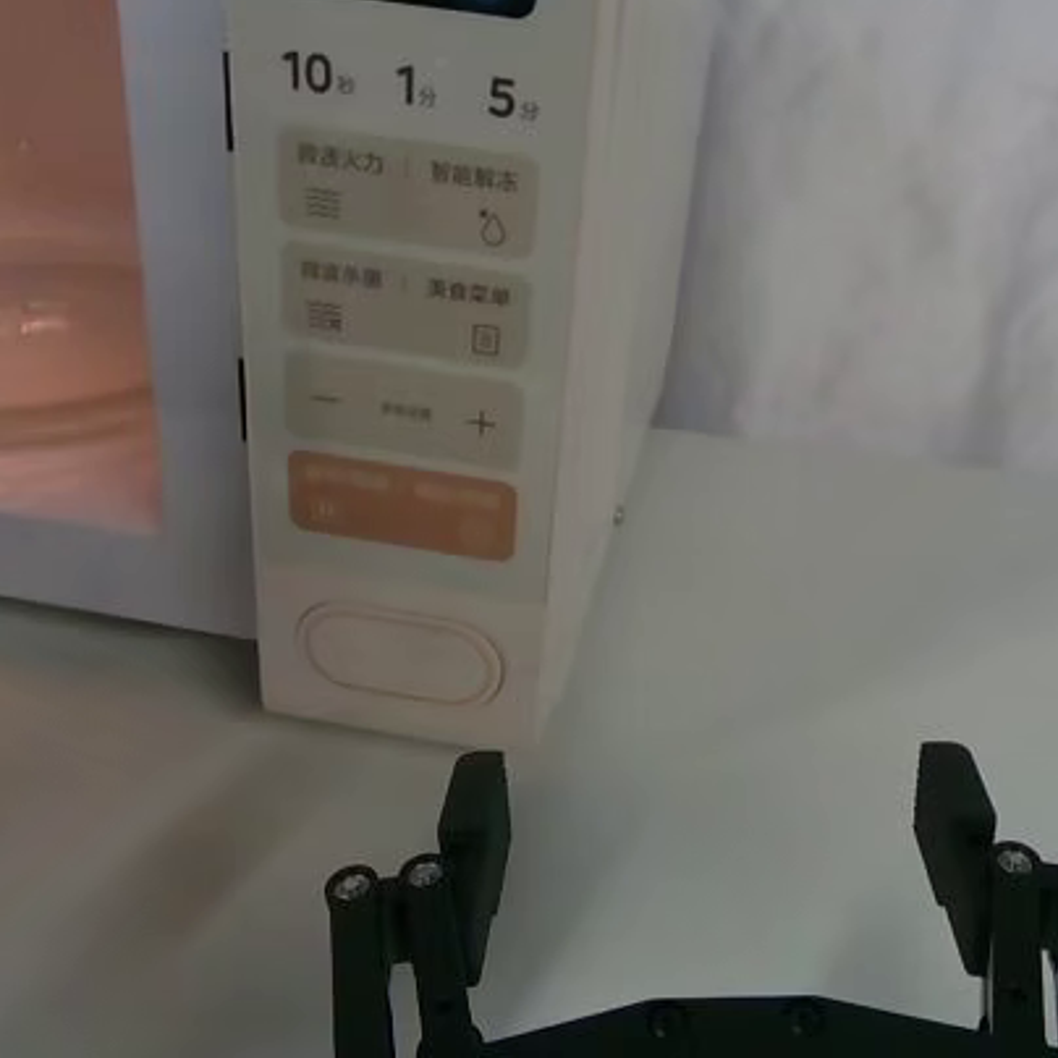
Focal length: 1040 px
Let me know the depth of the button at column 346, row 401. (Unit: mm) Close to 247 millimetres.
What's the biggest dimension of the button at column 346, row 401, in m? I make the button at column 346, row 401 about 0.057 metres.
